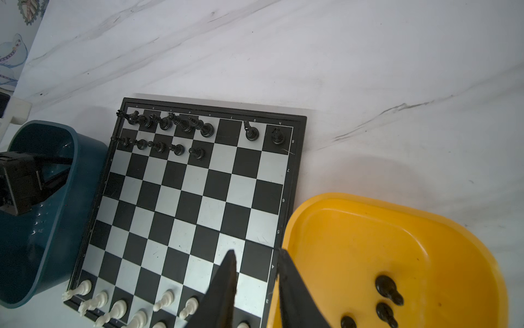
(1) Suppose the white pawn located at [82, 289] and a cup placed at the exact middle of the image trade positions. Which way does the cup travel, right or left?
A) left B) right
Solution: A
(2) Pushing the yellow tray located at [352, 238] leftward: does that bring it nearer the image centre?
A) no B) yes
Solution: B
(3) Were the white pawn dragged directly away from the gripper, would it drift right or left in this view?
A) right B) left
Solution: B
